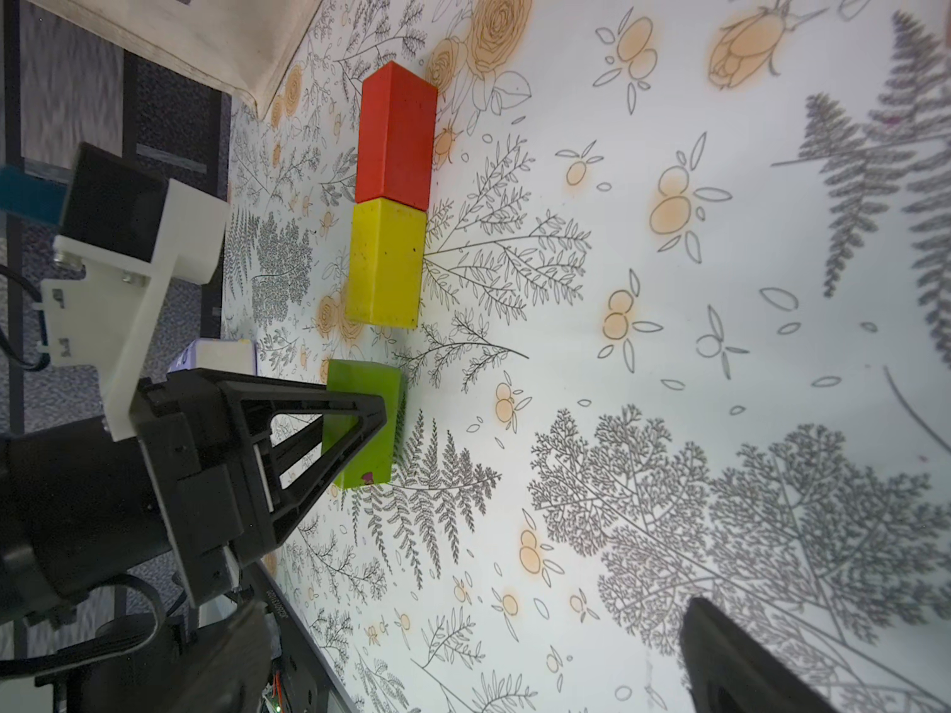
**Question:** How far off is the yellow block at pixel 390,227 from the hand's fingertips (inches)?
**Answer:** 7.1 inches in a straight line.

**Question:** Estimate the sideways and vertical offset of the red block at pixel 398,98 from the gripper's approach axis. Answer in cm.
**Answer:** To center the red block at pixel 398,98 on the tool axis, the gripper moves 3.8 centimeters to the left and 11.1 centimeters up.

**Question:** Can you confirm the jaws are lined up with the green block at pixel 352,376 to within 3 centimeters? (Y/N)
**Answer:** N

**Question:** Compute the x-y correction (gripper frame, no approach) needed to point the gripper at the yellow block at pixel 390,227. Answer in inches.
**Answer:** Shift 1.7 inches to the left and 2.2 inches up.

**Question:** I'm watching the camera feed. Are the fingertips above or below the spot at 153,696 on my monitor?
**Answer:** The fingertips appear above the spot at 153,696 in the 2D image.

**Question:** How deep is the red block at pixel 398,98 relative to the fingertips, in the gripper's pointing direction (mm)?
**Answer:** 186 millimeters or so.

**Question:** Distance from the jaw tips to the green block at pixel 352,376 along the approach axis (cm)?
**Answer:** Approximately 13.3 centimeters.

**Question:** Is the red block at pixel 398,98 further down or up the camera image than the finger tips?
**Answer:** The red block at pixel 398,98 is further up in the camera image.

